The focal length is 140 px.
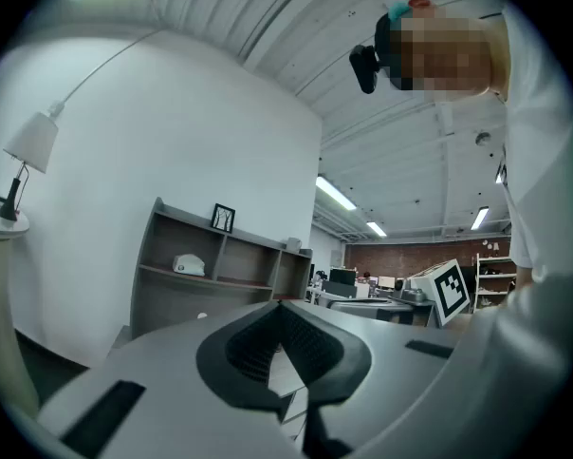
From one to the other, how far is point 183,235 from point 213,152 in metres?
0.496

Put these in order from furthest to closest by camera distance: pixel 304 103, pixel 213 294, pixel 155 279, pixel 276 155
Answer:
pixel 304 103, pixel 276 155, pixel 213 294, pixel 155 279

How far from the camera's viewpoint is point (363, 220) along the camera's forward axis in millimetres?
3554

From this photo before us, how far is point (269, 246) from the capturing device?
2.406 ft

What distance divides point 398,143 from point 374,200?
4.948ft

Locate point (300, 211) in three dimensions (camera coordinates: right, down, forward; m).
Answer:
(0.105, -0.138, 1.082)

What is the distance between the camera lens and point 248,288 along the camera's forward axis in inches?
30.26

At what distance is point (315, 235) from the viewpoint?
3957 millimetres

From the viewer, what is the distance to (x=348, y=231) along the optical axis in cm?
413.3

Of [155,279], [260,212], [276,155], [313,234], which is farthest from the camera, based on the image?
[313,234]

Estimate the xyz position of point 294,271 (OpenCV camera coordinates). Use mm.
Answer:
(58, 295, 987)

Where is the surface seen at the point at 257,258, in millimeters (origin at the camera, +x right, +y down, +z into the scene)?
(-171, 169, 826)

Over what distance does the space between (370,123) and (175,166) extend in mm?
2055

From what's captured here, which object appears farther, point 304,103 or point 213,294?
point 304,103

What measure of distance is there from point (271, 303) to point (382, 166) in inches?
103.62

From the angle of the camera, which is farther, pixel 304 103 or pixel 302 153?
pixel 304 103

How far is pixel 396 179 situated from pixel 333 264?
2935 millimetres

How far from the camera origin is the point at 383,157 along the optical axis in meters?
1.777

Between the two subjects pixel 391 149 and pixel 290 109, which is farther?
pixel 391 149

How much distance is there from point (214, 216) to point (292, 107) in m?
1.342

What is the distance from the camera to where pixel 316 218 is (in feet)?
12.573

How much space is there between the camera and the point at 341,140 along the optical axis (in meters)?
1.767

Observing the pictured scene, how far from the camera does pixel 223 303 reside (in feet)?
2.209
